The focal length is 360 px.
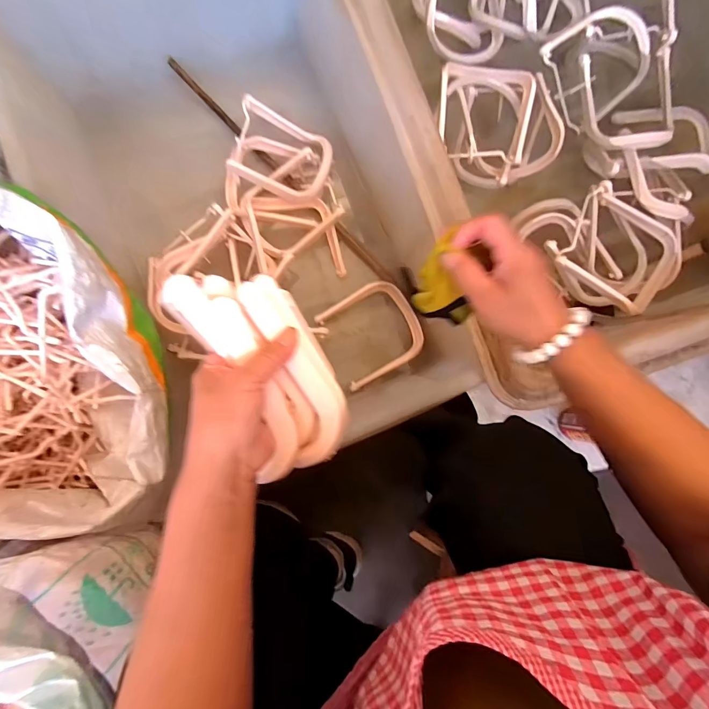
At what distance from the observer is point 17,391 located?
17.51 inches

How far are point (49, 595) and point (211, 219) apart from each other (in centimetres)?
62.8

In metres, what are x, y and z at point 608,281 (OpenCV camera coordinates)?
(0.467, -0.135, 0.662)

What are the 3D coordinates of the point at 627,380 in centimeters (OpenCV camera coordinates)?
(21.2, 2.0, 28.1)

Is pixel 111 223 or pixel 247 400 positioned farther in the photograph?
pixel 111 223

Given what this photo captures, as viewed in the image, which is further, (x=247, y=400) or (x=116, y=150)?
(x=116, y=150)

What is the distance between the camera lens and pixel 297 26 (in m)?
0.775

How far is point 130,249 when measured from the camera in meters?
0.742

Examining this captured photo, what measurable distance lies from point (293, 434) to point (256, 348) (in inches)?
3.45

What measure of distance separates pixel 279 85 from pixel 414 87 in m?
0.459

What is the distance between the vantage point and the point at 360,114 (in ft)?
2.193

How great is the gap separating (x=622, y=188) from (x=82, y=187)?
102.7cm

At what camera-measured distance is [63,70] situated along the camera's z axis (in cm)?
62.5

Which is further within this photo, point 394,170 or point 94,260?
point 394,170

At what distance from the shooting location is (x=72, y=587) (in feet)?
1.192

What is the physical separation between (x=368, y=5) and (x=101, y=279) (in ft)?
1.901

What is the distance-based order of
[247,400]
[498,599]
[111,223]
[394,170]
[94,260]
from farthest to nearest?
[111,223]
[394,170]
[94,260]
[247,400]
[498,599]

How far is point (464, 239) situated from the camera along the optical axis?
0.314m

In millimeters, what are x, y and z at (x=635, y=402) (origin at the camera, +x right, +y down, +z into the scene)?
(218, 37, 280)

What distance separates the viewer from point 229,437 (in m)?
0.258

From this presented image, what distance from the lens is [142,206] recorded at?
802mm

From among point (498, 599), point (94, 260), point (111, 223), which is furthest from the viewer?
point (111, 223)

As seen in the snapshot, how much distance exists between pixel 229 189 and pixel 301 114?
332 millimetres
